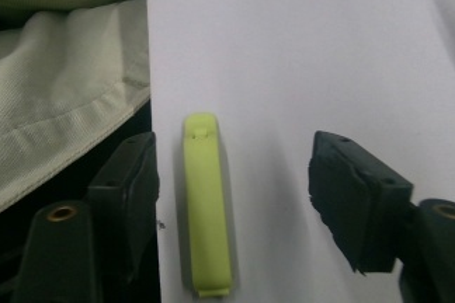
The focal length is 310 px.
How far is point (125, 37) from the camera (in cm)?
23.2
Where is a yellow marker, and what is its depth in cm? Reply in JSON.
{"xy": [211, 258], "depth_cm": 10.6}
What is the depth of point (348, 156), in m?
0.078
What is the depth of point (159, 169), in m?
0.124
